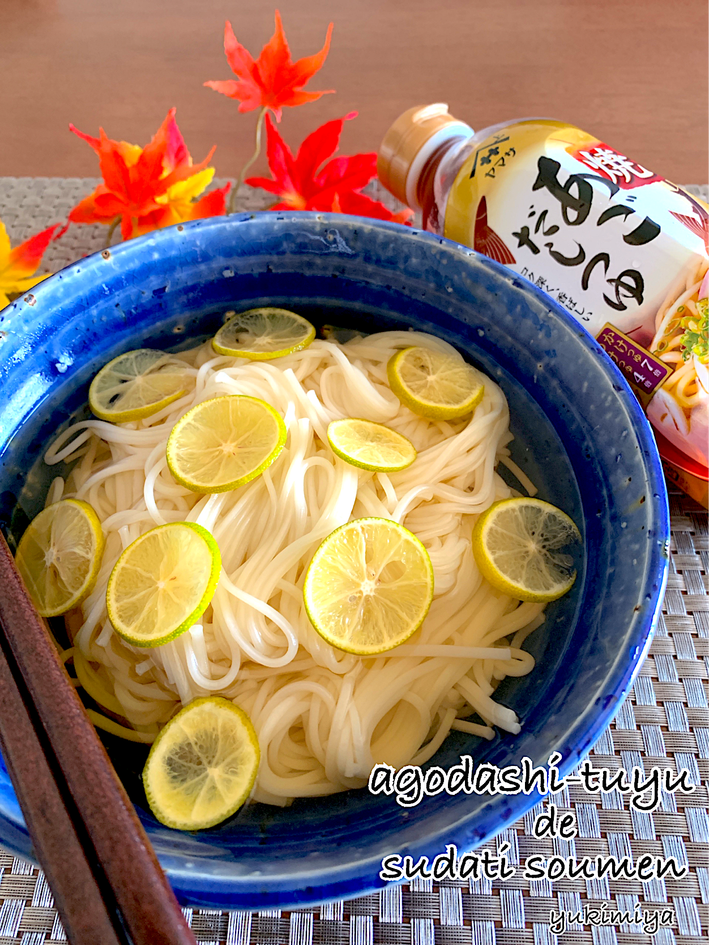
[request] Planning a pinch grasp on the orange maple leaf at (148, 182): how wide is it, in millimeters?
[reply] 58 mm.
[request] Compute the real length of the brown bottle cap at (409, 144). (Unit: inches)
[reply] 1.5 in.
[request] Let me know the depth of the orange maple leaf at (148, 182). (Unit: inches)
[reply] 12.3 in.
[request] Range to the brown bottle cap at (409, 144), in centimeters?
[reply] 32.2 cm.
